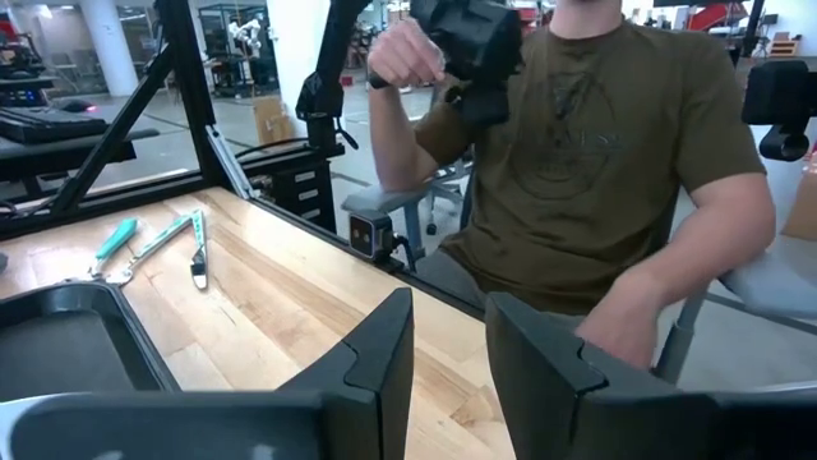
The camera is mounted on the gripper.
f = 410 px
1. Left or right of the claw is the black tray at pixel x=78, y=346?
Left.
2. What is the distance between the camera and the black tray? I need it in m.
0.342 meters.
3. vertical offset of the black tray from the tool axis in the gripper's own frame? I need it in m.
Down 0.150 meters.
